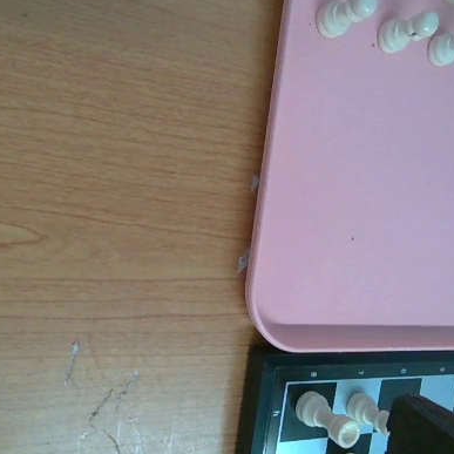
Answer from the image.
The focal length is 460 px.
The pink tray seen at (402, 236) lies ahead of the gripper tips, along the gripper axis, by 17.2 centimetres.
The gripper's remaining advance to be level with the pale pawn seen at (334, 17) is 17.2 centimetres.
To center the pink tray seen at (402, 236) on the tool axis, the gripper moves 13.0 centimetres to the right and 2.7 centimetres down.
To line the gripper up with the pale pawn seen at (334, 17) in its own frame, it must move 8.5 centimetres up.
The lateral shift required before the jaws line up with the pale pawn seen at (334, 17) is 7.5 centimetres to the right.
